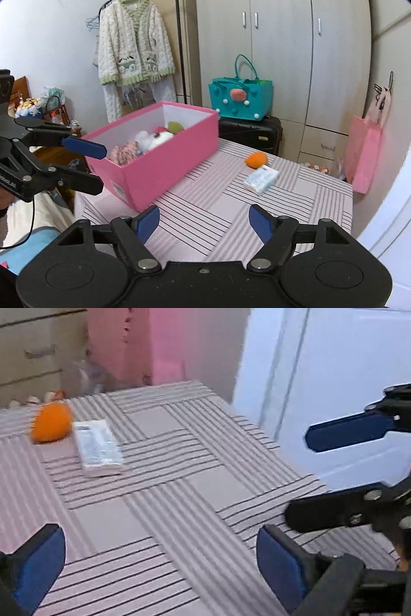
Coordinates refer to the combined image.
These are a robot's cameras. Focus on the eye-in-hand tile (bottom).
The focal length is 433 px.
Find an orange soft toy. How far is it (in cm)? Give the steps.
Location: (51, 421)
Edge pixels: (51, 402), (51, 442)
Span in pixels = 442 − 402 = 40 px
True span ≈ 4.5 cm
Distance from the camera = focal length × true span ÷ span in pixels = 433 × 4.5 ÷ 40 = 48.7 cm
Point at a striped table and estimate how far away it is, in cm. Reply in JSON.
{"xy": [151, 537], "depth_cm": 38.1}
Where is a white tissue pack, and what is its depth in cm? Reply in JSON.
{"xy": [97, 449], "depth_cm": 44.5}
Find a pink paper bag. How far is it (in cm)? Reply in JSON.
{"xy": [131, 323], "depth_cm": 96.1}
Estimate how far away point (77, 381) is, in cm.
130.0
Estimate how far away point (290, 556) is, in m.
0.111
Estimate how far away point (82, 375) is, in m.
1.271
